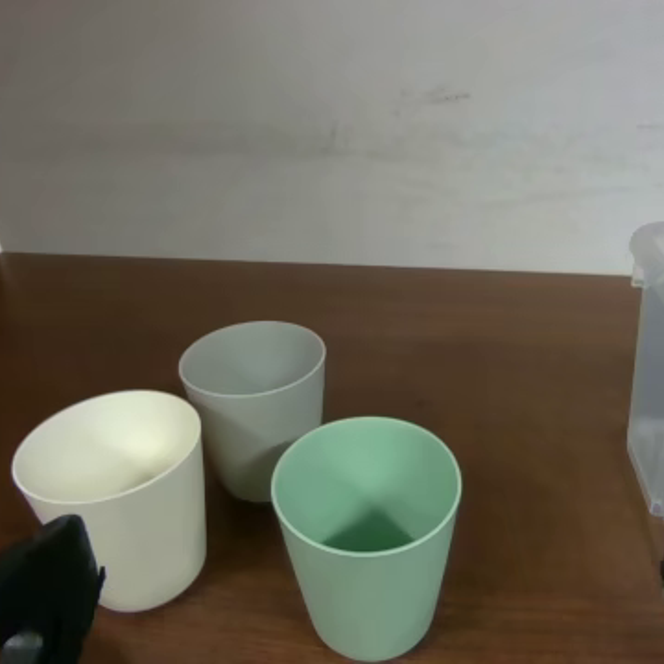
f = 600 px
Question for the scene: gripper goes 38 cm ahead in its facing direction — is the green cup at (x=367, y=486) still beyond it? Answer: no
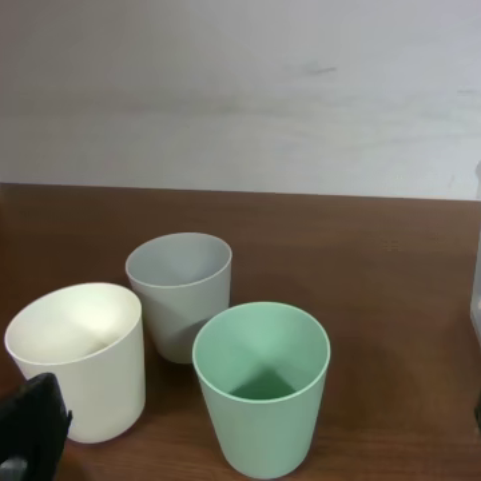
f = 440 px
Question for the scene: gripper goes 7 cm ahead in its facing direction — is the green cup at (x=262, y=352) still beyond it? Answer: yes
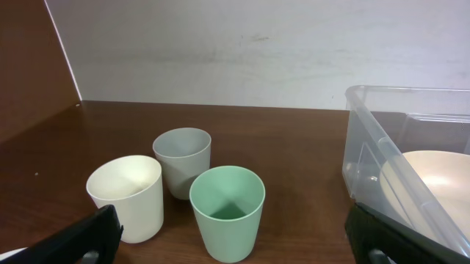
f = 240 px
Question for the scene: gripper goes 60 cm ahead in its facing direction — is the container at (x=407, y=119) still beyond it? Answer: no
